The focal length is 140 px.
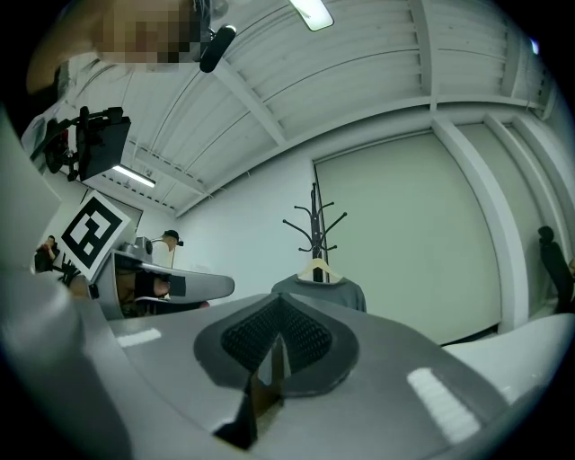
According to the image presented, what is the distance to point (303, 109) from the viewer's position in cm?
134.9

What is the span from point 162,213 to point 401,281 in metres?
5.42

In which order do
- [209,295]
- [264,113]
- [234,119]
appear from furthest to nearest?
[234,119] > [264,113] > [209,295]

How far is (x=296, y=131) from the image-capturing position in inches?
61.37

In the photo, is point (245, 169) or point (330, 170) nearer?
point (330, 170)

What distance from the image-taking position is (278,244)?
4.830 ft

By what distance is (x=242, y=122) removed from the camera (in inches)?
58.89

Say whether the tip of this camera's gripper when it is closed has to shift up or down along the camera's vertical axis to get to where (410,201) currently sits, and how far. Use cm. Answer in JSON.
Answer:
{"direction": "up", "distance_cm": 28.5}

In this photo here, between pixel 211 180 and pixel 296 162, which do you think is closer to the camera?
pixel 296 162

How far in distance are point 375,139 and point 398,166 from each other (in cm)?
49.0

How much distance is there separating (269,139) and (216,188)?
141.9 centimetres

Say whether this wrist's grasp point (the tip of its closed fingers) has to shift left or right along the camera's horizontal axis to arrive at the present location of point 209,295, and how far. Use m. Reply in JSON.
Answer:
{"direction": "left", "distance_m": 0.095}

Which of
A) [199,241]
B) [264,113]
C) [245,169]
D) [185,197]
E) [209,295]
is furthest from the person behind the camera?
[185,197]

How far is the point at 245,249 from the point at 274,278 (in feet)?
1.92

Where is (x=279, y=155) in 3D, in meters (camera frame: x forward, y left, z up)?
(1.941, 0.096, 1.088)

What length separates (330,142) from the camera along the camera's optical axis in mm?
1468

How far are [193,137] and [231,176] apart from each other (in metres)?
0.88

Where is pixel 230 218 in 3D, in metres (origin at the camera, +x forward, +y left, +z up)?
(2.097, 0.899, 0.129)

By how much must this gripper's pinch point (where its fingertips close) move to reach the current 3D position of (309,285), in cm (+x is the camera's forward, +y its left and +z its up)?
(52.3, -12.1, -23.4)

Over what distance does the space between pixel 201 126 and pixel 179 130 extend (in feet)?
1.29

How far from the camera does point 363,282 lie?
1.01 meters

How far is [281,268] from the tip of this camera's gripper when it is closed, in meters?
1.32

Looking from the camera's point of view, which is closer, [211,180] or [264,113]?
[264,113]

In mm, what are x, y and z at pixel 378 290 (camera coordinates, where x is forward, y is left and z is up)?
(920, -753, -521)

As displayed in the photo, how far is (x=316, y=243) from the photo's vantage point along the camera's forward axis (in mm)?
786

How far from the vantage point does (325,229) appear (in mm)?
1341

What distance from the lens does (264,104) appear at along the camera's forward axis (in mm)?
1284
